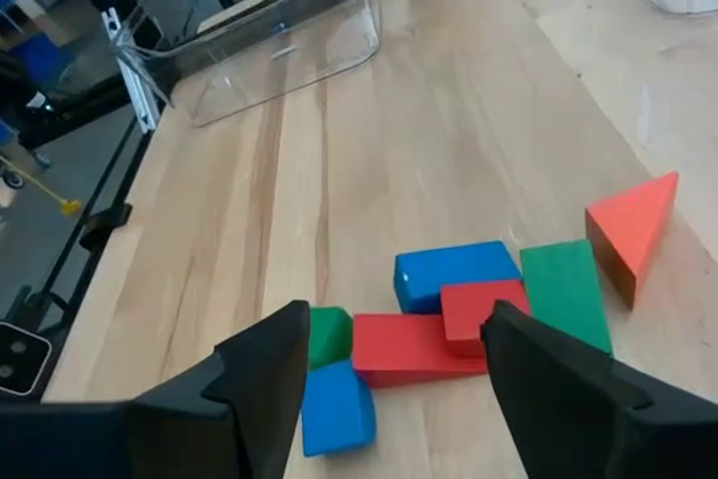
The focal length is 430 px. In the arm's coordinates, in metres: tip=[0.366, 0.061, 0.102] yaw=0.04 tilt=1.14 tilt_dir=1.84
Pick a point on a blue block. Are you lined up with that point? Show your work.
Blue block: pixel (456, 272)
Going straight down, the gripper lands at: (494, 438)
Gap right in the picture ≈ 0.000 m
Gap up in the picture ≈ 0.076 m
Picture right, in the arm's axes = (cos(yaw), sin(yaw)) = (cos(0.04), sin(0.04)) = (0.999, 0.040)
Picture up, in the arm's axes = (-sin(yaw), cos(yaw)) = (-0.040, 0.999)
Move = gap right × picture right + gap up × picture up = 0.000 × (0.999, 0.040) + 0.076 × (-0.040, 0.999) = (-0.003, 0.076) m
Goal = tip + move = (0.366, 0.061) + (-0.003, 0.076) = (0.363, 0.137) m
Length of the move = √((-0.003)² + 0.076²) = 0.076 m
Lined up (within 0.02 m)? 0.076 ≥ 0.02, so no
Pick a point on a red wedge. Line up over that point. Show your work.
Red wedge: pixel (632, 233)
Going straight down, the gripper lands at: (494, 438)
Gap right in the picture ≈ 0.077 m
Gap up in the picture ≈ 0.065 m
Picture right, in the arm's axes = (cos(yaw), sin(yaw)) = (cos(0.04), sin(0.04)) = (0.999, 0.040)
Picture up, in the arm's axes = (-sin(yaw), cos(yaw)) = (-0.040, 0.999)
Move = gap right × picture right + gap up × picture up = 0.077 × (0.999, 0.040) + 0.065 × (-0.040, 0.999) = (0.074, 0.068) m
Goal = tip + move = (0.366, 0.061) + (0.074, 0.068) = (0.440, 0.129) m
Length of the move = √(0.074² + 0.068²) = 0.100 m
Lined up to begin with (within 0.02 m)? 0.100 ≥ 0.02, so no
